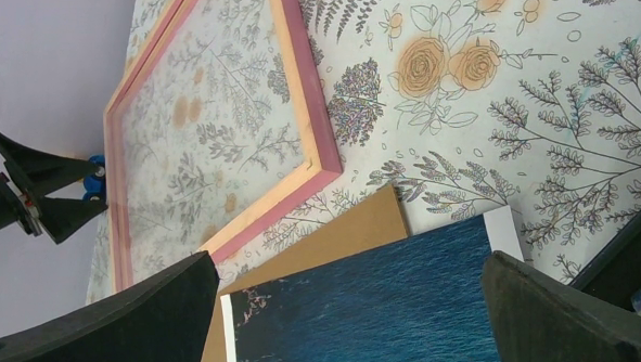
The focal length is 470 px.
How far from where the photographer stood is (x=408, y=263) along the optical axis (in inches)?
11.05

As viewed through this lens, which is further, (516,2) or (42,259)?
(42,259)

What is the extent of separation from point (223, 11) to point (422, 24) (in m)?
0.284

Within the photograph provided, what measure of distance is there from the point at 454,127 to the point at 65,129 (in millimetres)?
697

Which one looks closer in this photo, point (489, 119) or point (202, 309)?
point (202, 309)

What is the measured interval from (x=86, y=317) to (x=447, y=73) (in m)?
0.243

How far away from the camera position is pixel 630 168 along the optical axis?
0.652 ft

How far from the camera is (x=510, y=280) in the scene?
11.9 cm

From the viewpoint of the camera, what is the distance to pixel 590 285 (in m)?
0.159

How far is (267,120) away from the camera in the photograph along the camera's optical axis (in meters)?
0.426

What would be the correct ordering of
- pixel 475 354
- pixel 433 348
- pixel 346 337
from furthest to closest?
pixel 346 337
pixel 433 348
pixel 475 354

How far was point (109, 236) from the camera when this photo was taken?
68.4 cm

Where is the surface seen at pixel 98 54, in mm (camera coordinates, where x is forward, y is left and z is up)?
(783, 355, 202)

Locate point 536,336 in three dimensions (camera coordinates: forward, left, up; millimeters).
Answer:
(101, -49, -35)

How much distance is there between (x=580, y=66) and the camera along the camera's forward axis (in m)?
0.221

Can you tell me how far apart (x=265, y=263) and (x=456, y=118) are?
0.207 meters

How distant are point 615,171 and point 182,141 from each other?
0.464 metres

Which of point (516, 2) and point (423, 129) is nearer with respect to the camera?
point (516, 2)

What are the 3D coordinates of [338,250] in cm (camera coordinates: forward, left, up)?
(33.0, -1.4, -5.0)

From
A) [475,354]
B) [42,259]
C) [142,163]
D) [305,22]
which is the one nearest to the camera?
[475,354]

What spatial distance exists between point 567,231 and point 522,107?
2.71 inches

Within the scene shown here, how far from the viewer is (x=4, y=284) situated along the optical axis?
29.65 inches

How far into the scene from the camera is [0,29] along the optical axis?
2.304ft
